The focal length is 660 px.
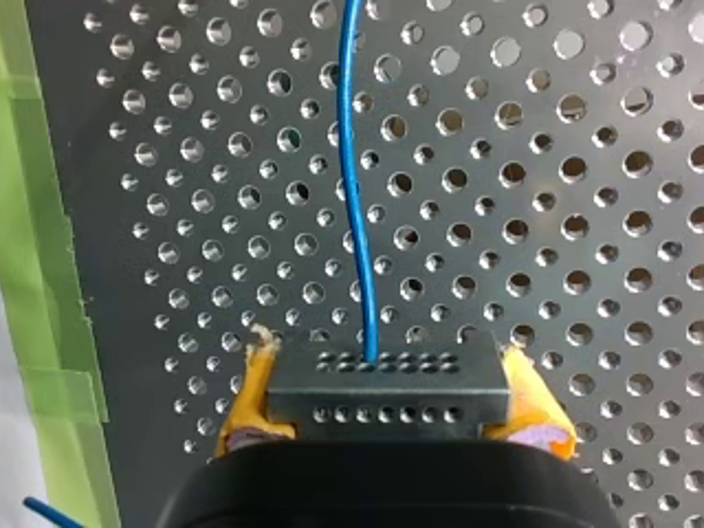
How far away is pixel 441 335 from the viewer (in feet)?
0.833

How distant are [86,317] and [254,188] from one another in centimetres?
10.2

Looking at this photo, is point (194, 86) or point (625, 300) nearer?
point (625, 300)

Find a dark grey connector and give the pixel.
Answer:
(390, 408)

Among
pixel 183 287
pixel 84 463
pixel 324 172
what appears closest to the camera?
pixel 324 172

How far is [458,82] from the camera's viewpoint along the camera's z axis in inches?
8.89

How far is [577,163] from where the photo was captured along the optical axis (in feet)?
0.738

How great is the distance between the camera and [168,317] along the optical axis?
0.285 meters

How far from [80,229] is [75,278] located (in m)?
0.023

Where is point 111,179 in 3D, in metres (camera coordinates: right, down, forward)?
(-0.097, -0.034, 0.273)

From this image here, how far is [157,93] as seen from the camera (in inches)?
10.10

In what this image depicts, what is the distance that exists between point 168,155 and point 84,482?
0.563 feet

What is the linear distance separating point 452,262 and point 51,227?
17.0cm

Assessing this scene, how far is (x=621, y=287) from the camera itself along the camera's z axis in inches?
9.04

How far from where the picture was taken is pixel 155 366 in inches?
11.58

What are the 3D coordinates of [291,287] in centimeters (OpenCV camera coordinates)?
(-2.4, 0.9, 26.5)

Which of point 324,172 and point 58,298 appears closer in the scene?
point 324,172

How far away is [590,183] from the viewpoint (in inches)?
8.78
